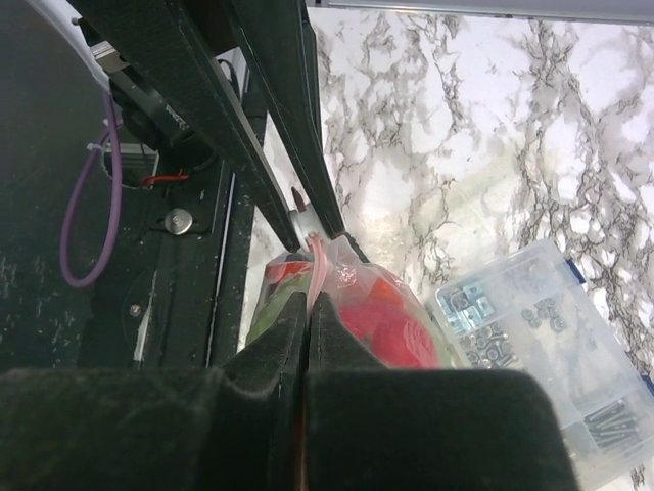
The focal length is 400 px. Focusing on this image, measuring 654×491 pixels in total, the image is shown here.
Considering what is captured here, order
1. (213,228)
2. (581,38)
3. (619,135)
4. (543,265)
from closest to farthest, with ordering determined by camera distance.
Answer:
(543,265) < (213,228) < (619,135) < (581,38)

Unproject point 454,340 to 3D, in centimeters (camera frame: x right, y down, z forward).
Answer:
(12.1, 8.9, 38.8)

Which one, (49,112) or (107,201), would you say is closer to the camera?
(107,201)

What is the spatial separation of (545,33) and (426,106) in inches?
8.04

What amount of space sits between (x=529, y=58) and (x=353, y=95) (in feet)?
0.774

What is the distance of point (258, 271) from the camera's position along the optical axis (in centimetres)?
41.9

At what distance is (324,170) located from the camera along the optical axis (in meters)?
0.118

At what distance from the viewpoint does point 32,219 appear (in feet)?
1.422

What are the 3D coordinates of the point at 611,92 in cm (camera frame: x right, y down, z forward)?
(35.1, -19.3, 49.4)

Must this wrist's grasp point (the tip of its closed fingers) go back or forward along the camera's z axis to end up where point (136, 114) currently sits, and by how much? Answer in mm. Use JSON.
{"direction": "forward", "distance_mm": 188}

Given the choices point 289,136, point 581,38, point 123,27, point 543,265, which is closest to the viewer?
point 123,27

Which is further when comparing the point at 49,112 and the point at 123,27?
the point at 49,112

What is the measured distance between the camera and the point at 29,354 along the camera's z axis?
0.389 meters

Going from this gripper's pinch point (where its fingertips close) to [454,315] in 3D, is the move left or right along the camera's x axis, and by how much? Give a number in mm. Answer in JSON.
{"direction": "right", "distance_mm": 128}

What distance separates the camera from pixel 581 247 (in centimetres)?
43.0

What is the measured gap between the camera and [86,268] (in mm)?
417

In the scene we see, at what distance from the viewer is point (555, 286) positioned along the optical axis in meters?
0.380

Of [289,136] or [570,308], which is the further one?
[570,308]

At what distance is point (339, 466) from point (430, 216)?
16.86 inches

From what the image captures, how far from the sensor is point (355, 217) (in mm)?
439

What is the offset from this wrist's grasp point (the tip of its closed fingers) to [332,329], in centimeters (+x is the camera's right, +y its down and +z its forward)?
(0.7, 0.2, -4.5)

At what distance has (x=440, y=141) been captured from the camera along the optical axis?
47.0 centimetres

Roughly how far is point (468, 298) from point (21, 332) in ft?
1.467

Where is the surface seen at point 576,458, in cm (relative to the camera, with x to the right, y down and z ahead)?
(21.9, 18.7, 35.1)

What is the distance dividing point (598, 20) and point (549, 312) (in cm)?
41.8

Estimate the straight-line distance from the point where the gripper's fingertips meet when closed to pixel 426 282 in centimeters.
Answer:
28.9

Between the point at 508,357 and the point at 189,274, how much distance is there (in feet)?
1.088
